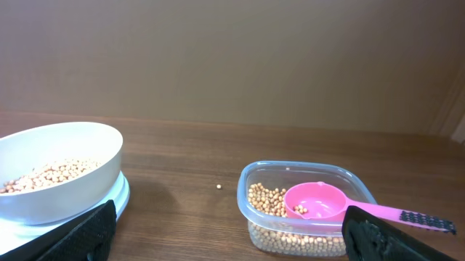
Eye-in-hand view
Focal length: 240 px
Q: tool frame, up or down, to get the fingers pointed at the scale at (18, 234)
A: down
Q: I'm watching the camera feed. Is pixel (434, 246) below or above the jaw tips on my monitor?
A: Below
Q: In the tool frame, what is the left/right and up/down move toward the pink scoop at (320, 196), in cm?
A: 11.9 right, 13.8 down
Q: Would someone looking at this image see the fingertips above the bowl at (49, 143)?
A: No
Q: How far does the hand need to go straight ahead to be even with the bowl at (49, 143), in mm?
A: 234
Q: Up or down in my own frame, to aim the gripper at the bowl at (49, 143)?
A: down
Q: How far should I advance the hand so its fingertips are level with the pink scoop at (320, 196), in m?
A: 0.175
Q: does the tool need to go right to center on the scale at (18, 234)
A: No
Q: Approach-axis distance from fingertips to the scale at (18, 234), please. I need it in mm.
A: 117
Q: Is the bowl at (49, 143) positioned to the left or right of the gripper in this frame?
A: left
